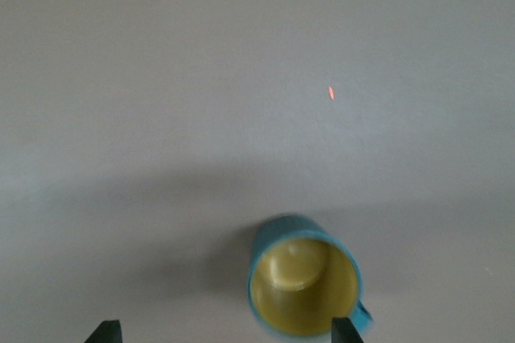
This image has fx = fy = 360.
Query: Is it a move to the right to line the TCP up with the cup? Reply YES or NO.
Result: YES
